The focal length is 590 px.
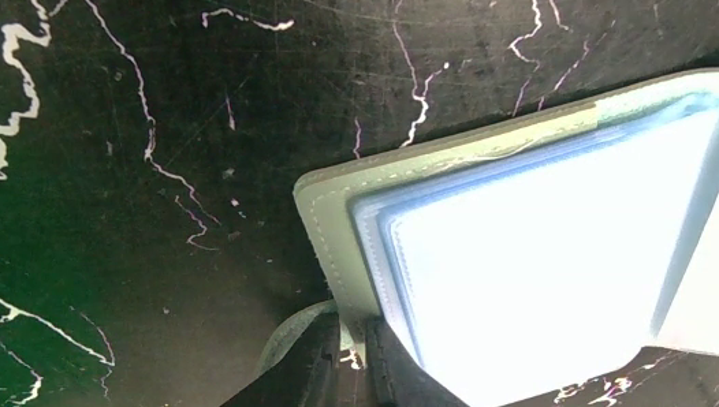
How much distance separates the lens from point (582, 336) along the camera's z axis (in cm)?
15.5

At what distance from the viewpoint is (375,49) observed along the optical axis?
96mm

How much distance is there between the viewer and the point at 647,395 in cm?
22.3

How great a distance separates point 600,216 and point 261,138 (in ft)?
0.235

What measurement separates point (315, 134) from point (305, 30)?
0.020 meters

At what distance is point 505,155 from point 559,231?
0.024 metres

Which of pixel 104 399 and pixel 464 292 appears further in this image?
pixel 104 399

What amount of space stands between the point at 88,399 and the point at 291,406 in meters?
0.097

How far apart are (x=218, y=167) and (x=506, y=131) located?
53 mm

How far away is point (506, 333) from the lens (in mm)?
148

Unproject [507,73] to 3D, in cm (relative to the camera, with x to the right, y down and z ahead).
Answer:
(2.5, -2.2, 10.3)

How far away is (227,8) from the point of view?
8.7 cm

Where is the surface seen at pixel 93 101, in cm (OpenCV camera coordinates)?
(-4.1, -1.6, 9.3)

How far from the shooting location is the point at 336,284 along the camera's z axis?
0.131m

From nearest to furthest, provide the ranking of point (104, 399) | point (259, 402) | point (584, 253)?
point (259, 402) < point (584, 253) < point (104, 399)

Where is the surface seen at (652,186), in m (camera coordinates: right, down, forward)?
(0.059, -0.003, 0.120)

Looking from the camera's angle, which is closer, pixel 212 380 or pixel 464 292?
pixel 464 292

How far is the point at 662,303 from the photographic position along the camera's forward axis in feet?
0.481

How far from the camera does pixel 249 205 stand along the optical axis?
0.377 ft

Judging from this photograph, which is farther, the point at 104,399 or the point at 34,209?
the point at 104,399

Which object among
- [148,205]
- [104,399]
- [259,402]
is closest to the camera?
[259,402]

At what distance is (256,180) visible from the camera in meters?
0.111

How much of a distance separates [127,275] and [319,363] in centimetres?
4.6
